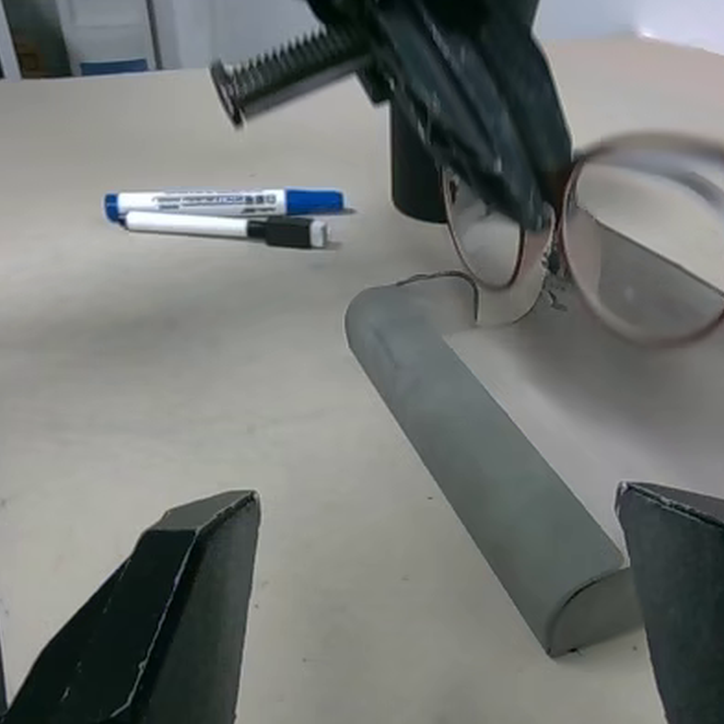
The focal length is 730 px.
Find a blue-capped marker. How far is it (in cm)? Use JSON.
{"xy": [277, 201], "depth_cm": 35.9}
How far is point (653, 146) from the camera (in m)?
0.173
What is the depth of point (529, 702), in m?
0.161
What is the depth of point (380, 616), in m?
0.179
